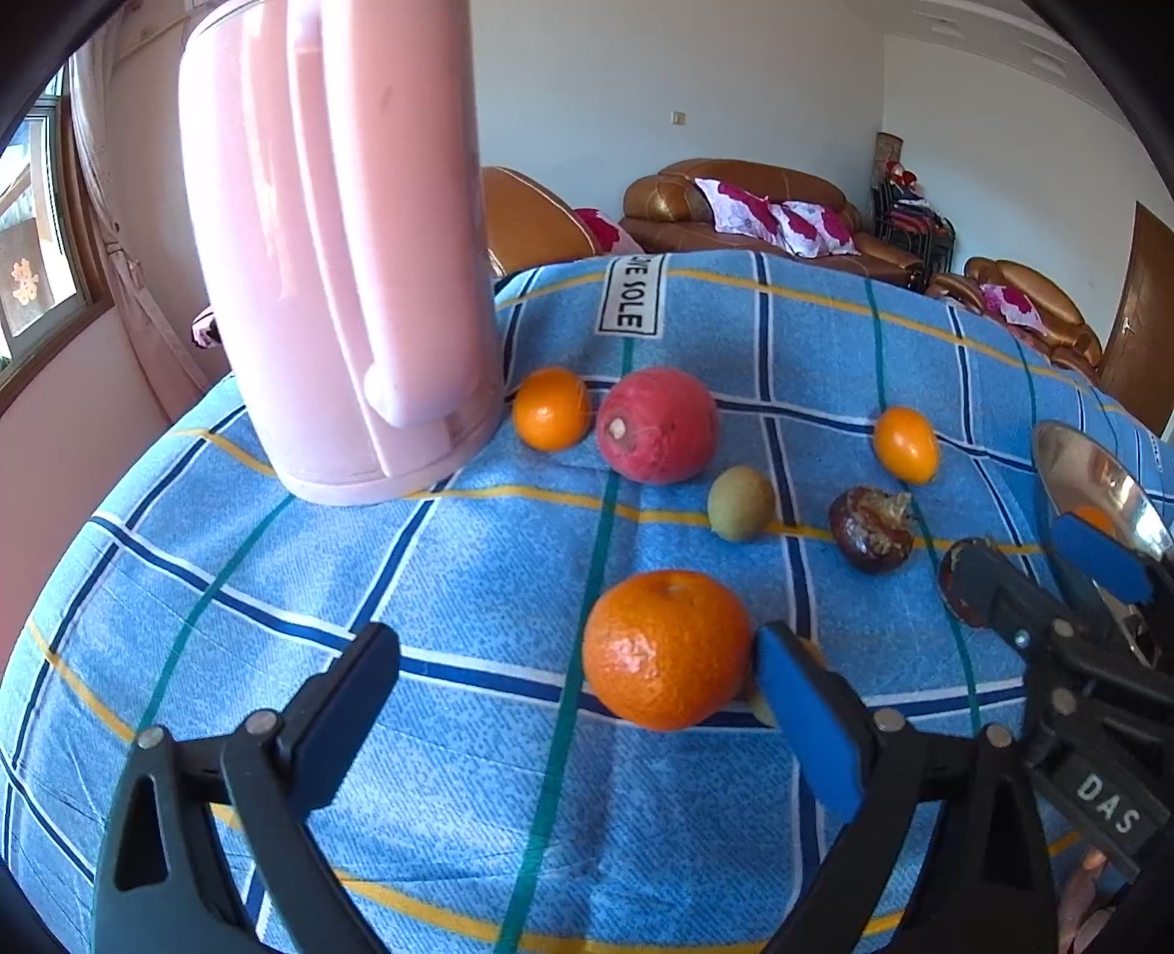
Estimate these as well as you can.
Question: For someone facing the lens head-on, which arm, left or right, would have to reach across their body to touch the pink kettle?
[a] left
[b] right
Answer: [a] left

Question: If columns are counted from the image's right edge, is the small orange at (552, 409)'s column number minus the pink kettle's positive or negative?
[a] negative
[b] positive
Answer: [a] negative

Question: In a per-half count of items, which half's total, left or right, does the blue checked cloth at (205, 591) add to?
[a] right
[b] left
Answer: [b] left

Question: If the left half of the photo were blacked out, could you still see the part of the blue checked cloth at (205, 591)?
[a] yes
[b] no
Answer: [b] no

